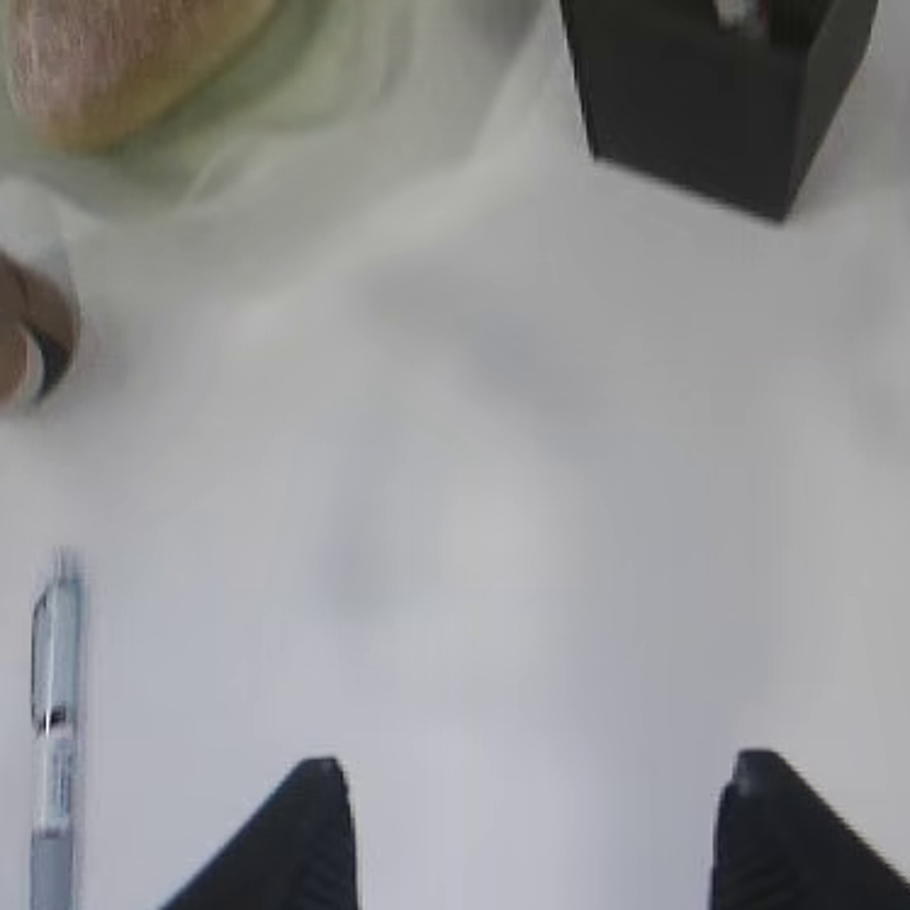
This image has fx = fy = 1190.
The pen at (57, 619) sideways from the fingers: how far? left 15.5cm
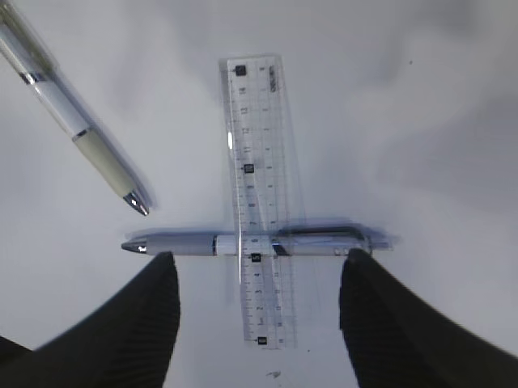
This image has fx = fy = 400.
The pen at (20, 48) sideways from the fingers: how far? left 11.6cm
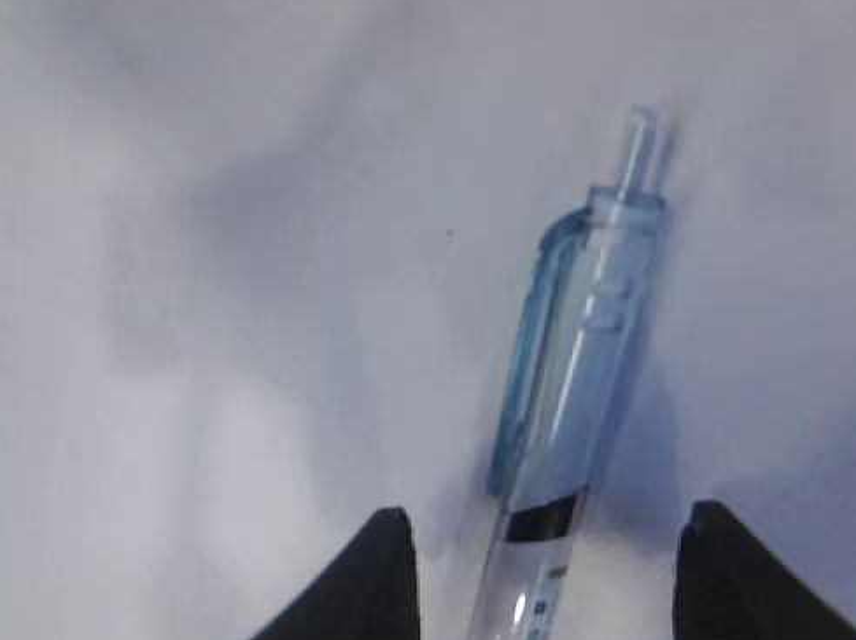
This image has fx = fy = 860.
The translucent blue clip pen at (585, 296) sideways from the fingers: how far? right 0.7cm
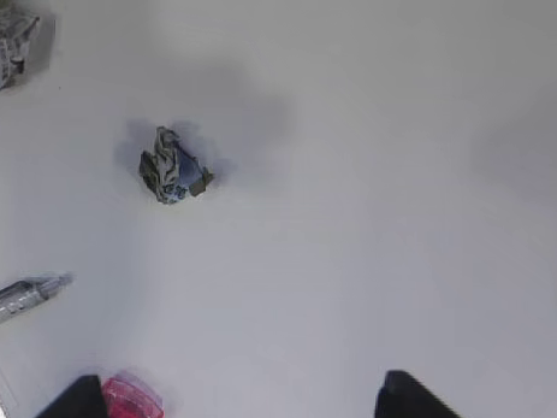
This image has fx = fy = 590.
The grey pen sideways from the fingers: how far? left 10.8cm
